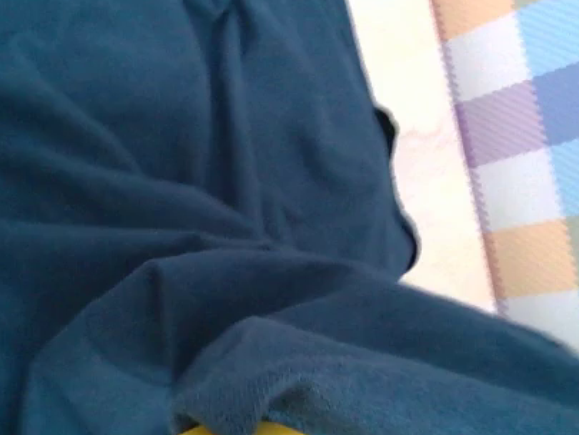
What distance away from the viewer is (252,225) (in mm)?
304

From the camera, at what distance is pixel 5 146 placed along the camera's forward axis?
0.219 metres

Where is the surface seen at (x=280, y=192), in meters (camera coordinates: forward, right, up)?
(0.376, -0.006, 0.016)

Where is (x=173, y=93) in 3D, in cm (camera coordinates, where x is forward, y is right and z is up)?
(30.4, -6.3, 6.7)

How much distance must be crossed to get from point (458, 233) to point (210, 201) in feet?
1.351

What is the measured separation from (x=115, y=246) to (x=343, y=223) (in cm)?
21.2

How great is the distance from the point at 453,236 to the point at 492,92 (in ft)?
0.782

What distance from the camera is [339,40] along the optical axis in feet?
1.560

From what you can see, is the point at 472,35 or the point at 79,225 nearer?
the point at 79,225

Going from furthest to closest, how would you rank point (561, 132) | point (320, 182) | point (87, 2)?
point (561, 132), point (320, 182), point (87, 2)

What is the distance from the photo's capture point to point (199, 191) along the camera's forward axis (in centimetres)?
28.8

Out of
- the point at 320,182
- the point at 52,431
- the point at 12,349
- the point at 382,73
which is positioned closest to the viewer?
the point at 52,431

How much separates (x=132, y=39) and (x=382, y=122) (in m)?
0.273

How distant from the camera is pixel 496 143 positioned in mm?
748

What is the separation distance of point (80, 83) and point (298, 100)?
0.621 feet

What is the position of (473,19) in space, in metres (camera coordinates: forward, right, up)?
(0.761, 0.238, 0.257)

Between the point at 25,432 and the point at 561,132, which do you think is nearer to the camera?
the point at 25,432

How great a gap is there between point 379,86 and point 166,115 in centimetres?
30.6

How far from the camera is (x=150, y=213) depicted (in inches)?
10.40

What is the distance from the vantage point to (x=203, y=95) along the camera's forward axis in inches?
12.63

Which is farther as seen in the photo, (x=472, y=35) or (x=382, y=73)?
(x=472, y=35)

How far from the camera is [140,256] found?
24.6cm

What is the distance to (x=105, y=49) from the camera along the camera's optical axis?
0.892 feet
